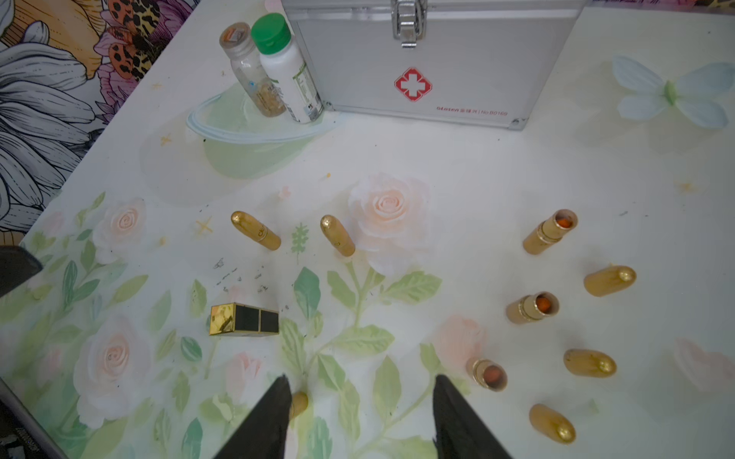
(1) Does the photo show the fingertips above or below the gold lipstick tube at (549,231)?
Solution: Below
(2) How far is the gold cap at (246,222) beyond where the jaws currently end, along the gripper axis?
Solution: 17.0 centimetres
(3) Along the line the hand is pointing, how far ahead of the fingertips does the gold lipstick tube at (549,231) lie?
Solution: 13.0 centimetres
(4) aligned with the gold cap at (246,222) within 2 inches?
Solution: No
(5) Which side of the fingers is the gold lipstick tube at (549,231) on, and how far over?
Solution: Right by 15.4 centimetres
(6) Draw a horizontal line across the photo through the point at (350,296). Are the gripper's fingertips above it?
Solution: No
